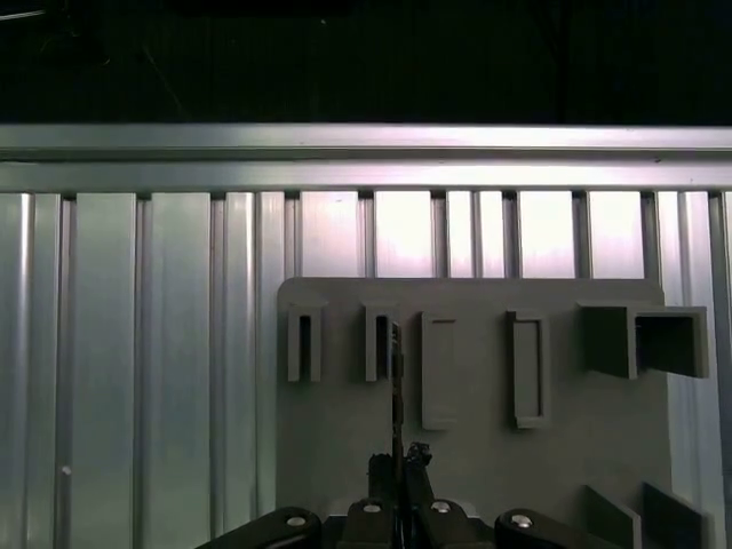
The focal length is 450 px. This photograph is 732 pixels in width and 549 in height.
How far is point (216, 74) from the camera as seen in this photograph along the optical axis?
3.411ft

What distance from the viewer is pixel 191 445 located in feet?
0.763

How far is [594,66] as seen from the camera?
1.080m

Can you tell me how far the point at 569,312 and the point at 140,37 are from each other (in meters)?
1.173

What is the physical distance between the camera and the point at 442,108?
1054mm

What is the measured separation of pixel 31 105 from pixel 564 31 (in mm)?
1271

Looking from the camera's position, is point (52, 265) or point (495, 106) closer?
point (52, 265)

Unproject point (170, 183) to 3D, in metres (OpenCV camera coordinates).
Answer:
(-0.104, -0.051, 0.239)

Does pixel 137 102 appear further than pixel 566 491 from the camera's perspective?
Yes

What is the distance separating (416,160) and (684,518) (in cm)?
21.9

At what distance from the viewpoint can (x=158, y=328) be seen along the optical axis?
235 millimetres

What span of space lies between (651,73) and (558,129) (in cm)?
110.4

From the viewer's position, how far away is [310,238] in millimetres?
241

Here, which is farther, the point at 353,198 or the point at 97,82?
the point at 97,82

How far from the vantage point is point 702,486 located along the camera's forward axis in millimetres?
245

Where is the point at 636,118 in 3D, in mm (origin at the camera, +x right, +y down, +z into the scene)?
(650, -388, 1077)

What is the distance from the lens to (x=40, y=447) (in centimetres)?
22.9

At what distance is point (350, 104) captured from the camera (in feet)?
3.430

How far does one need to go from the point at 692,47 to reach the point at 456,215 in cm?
125.7

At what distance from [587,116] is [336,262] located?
3.533ft

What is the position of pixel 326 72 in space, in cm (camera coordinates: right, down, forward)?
(-9.2, -48.2, 104.9)
